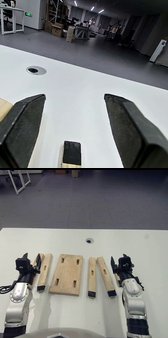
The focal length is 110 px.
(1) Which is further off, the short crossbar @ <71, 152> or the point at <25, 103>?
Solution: The short crossbar @ <71, 152>
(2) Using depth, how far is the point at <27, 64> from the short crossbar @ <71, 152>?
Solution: 11.9 inches
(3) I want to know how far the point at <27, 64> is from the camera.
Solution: 13.2 inches
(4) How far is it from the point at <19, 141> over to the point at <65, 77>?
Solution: 11.3 inches
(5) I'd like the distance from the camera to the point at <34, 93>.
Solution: 9.1 inches
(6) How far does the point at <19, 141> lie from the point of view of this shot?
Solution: 2.2 inches
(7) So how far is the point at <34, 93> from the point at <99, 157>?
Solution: 7.1 inches
